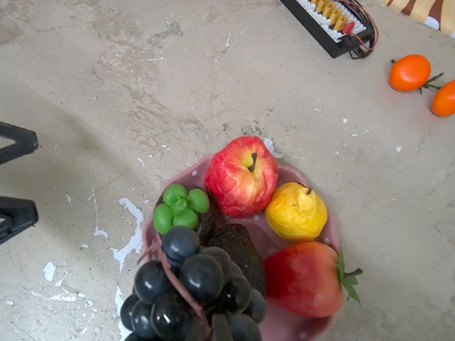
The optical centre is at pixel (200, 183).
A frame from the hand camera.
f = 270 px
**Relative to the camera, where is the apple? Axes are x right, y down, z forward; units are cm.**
(3.2, -0.5, 22.6)

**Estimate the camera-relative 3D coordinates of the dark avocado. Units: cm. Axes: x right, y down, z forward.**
(3.1, 5.5, 22.1)

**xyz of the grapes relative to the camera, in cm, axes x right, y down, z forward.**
(-0.6, 3.7, 10.2)

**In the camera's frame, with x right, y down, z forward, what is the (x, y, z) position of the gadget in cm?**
(18.4, -23.2, 39.1)

